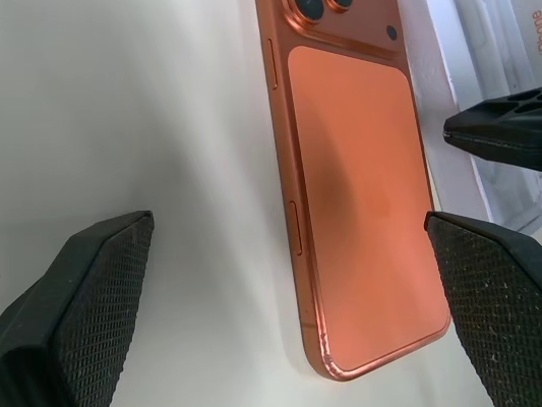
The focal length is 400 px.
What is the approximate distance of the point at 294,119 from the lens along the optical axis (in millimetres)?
124

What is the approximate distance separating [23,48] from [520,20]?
285 millimetres

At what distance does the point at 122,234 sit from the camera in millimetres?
78

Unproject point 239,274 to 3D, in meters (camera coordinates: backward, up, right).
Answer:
(-0.121, -0.021, -0.010)

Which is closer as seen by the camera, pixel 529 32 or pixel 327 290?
pixel 327 290

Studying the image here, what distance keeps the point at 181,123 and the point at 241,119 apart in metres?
0.022

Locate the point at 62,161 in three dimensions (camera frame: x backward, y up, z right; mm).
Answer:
(-91, 10, -49)

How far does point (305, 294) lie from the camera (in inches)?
4.73

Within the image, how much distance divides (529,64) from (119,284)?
282 millimetres

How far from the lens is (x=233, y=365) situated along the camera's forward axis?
0.114m

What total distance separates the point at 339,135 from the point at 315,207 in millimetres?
29

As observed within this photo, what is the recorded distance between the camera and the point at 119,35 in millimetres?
106

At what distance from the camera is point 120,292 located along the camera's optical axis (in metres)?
0.076

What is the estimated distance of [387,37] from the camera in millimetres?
165

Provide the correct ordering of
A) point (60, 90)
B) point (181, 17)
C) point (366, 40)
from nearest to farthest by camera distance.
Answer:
point (60, 90) → point (181, 17) → point (366, 40)

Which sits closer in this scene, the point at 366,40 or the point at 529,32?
the point at 366,40

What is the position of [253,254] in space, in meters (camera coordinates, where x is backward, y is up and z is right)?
(-0.125, -0.016, -0.005)

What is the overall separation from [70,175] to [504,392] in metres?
0.099

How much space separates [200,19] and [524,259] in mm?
110

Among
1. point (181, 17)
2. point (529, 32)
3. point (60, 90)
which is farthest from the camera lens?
point (529, 32)

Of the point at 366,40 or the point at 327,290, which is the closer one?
the point at 327,290

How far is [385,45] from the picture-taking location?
0.164 meters

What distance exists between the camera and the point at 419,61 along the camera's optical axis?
0.187 meters
